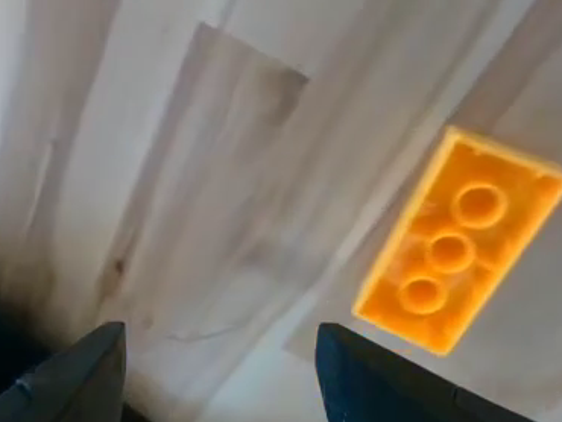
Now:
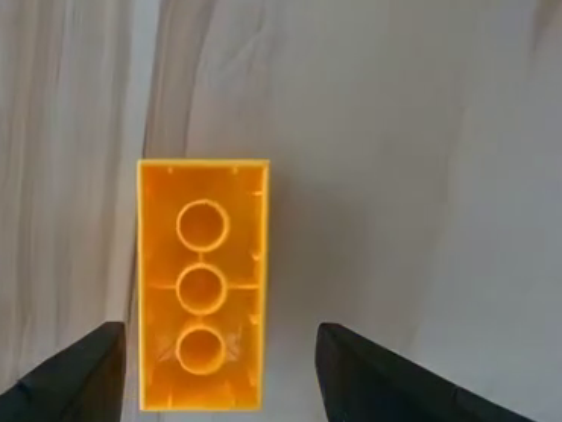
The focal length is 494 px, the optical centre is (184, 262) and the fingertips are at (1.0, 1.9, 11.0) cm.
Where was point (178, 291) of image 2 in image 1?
[429, 246]
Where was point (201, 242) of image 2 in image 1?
[474, 218]
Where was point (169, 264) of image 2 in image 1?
[433, 223]
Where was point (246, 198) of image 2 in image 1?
[533, 199]
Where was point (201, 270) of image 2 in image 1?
[456, 239]
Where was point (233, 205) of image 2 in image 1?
[516, 200]
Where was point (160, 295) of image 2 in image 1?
[412, 242]
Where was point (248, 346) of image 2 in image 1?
[458, 307]
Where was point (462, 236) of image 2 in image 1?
out of view
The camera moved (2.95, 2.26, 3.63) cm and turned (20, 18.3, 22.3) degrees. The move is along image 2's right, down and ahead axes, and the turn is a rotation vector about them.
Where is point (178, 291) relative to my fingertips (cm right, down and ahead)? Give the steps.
Same point in image 1: (429, 246)
Lens distortion: small
Corrected for the turn = (429, 246) rotated by (-20, -18.3, -22.3) degrees = (270, 356)
Disparity in x = 270 - 178 = 92 px
Pixels from centre = 270 - 184 = 86 px
Depth = (focal length * move right - pixels from centre * move ahead) / disparity = (494 * 2.95 - 86 * 3.63) / 92 = (1457.3 - 312.18) / 92 = 1145.12 / 92 = 12.4 cm
Right of the camera = (x - centre x) * depth / focal length = (178 - 184) * 12.4 / 494 = -0.2 cm
Down from the camera = (y - centre y) * depth / focal length = (291 - 262) * 12.4 / 494 = 0.7 cm
From the fingertips = (right, down, depth) - fingertips = (-0.2, 0.7, 12.4) - (1.0, 1.9, 11.0) = (-1.2, -1.2, 1.4) cm
Between the fingers? no
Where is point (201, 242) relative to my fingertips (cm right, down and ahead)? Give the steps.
Same point in image 1: (474, 218)
Lens distortion: small
Corrected for the turn = (474, 218) rotated by (-20, -18.3, -22.3) degrees = (291, 318)
Disparity in x = 291 - 201 = 90 px
Pixels from centre = 291 - 184 = 107 px
Depth = (focal length * move right - pixels from centre * move ahead) / disparity = (494 * 2.95 - 107 * 3.63) / 90 = (1457.3 - 388.41) / 90 = 1068.89 / 90 = 11.9 cm
Right of the camera = (x - centre x) * depth / focal length = (201 - 184) * 11.9 / 494 = 0.4 cm
Down from the camera = (y - centre y) * depth / focal length = (242 - 262) * 11.9 / 494 = -0.5 cm
From the fingertips = (right, down, depth) - fingertips = (0.4, -0.5, 11.9) - (1.0, 1.9, 11.0) = (-0.6, -2.4, 0.9) cm
Between the fingers? no
